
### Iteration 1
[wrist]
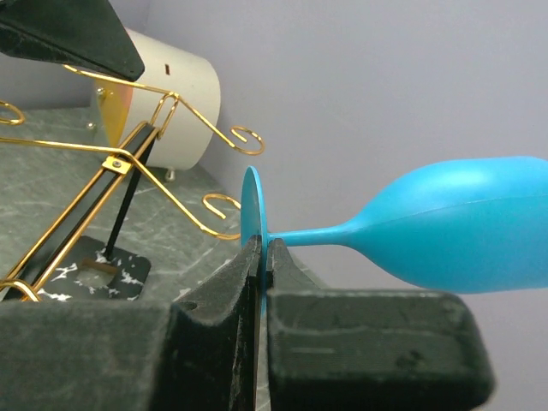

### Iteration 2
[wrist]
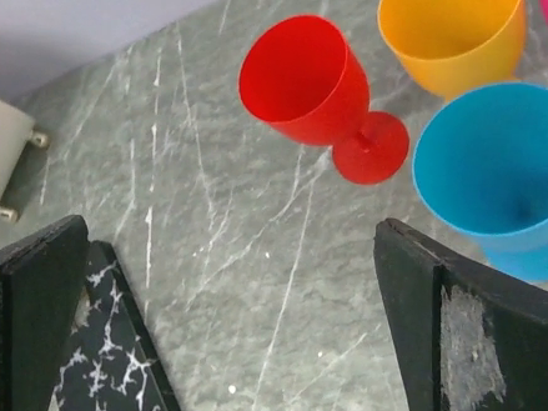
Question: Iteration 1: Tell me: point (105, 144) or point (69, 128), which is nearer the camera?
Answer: point (105, 144)

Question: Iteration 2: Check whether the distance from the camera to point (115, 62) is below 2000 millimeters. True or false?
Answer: True.

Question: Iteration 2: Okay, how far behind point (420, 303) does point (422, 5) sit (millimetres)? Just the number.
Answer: 212

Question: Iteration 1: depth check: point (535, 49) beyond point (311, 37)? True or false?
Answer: False.

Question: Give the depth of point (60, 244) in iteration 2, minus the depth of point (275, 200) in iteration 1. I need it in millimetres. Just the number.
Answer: -644

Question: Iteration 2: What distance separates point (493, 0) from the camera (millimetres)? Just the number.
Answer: 312

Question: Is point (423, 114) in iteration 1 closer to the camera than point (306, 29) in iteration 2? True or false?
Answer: False.

